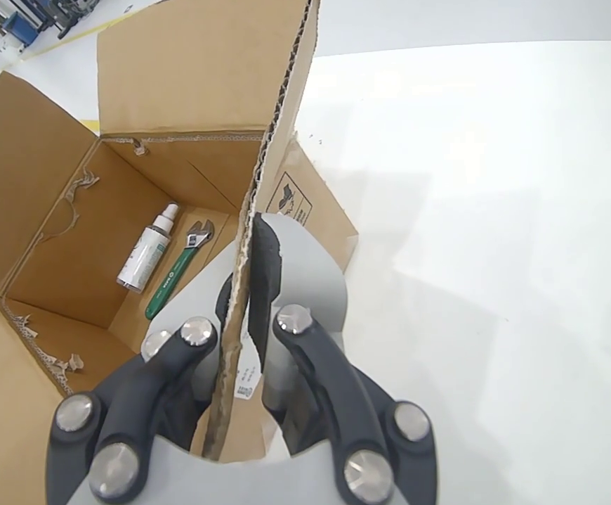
<question>I'm trying to tell which is farther from the camera, the box at (51, 263) or the white sprayer at (147, 250).</question>
<answer>the white sprayer</answer>
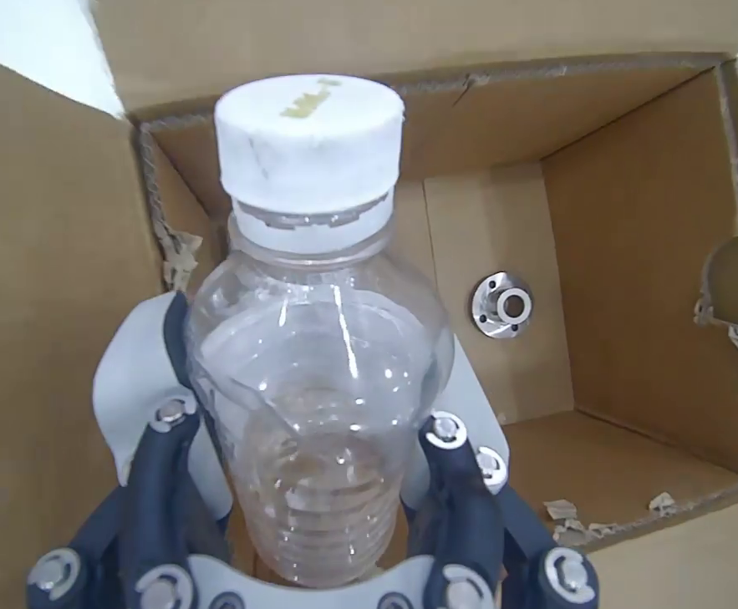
<question>I'm trying to tell which is farther from the camera, the spot at (496, 115) or the small metal flange at (504, 302).</question>
<answer>the small metal flange at (504, 302)</answer>
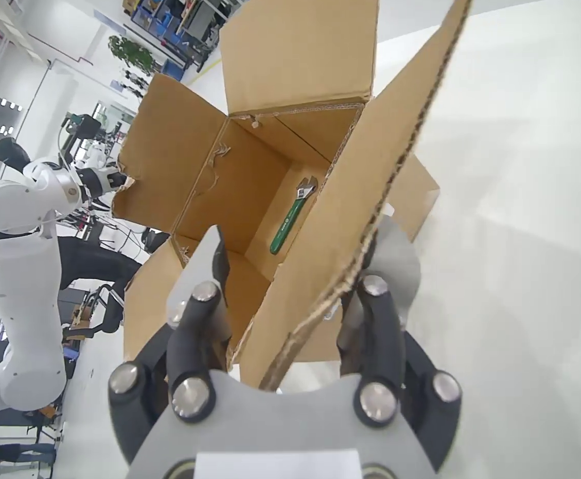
<question>I'm trying to tell which is farther from the camera, the green wrench at (293, 216) or the spot at (71, 52).</question>
<answer>the spot at (71, 52)</answer>
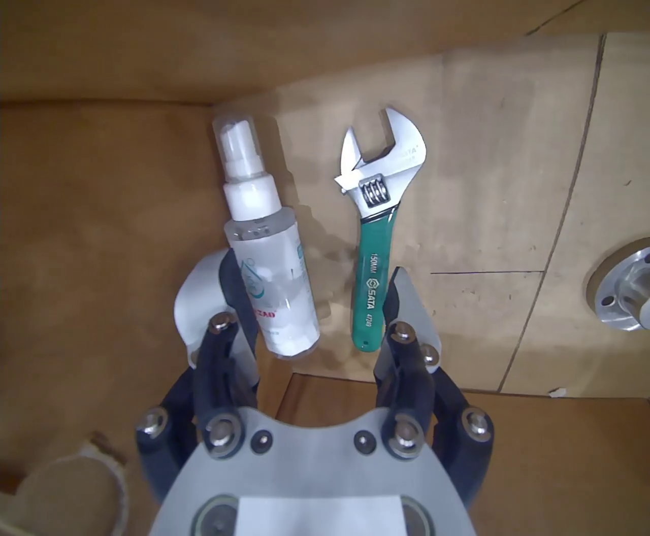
<question>I'm trying to tell which is farther from the camera, the spot at (480, 523) or the spot at (479, 98).</question>
<answer>the spot at (480, 523)</answer>
